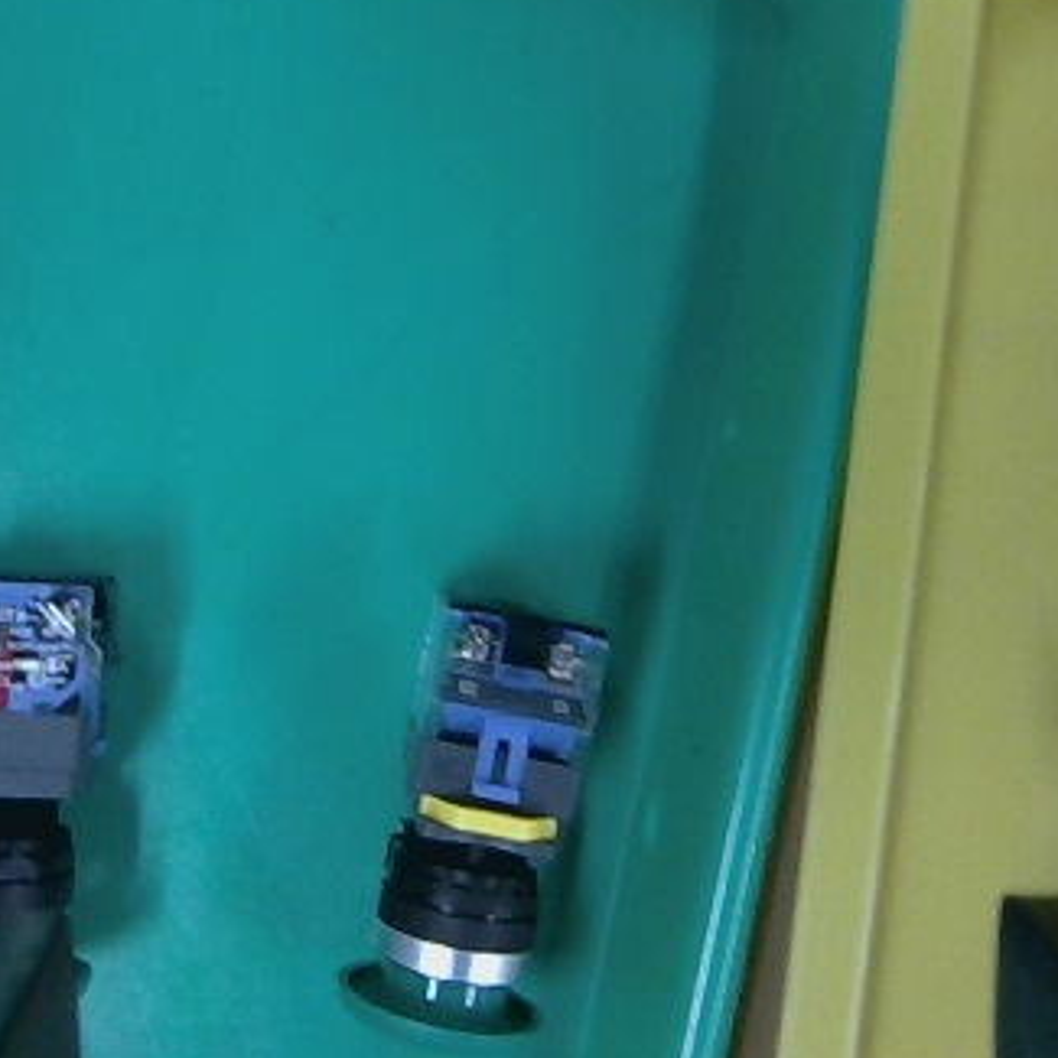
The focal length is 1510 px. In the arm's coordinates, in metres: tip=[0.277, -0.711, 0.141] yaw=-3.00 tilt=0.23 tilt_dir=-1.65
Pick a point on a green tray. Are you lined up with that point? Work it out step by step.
Green tray: pixel (265, 167)
Where the gripper would land: (456, 791)
Gap right in the picture ~ -0.033 m
Gap up in the picture ~ 0.120 m
Picture right, in the arm's axes = (cos(yaw), sin(yaw)) = (cos(-3.00), sin(-3.00)) = (-0.990, -0.141)
Picture up, in the arm's axes = (-sin(yaw), cos(yaw)) = (0.141, -0.990)
Move = gap right * picture right + gap up * picture up = -0.033 * (-0.990, -0.141) + 0.120 * (0.141, -0.990) = (0.050, -0.114) m
New position = tip + move = (0.277, -0.711) + (0.050, -0.114) = (0.327, -0.825) m
Distance to move = sqrt(0.050**2 + (-0.114)**2) = 0.124 m
Lined up (within 0.02 m)? 0.124 >= 0.02, so no
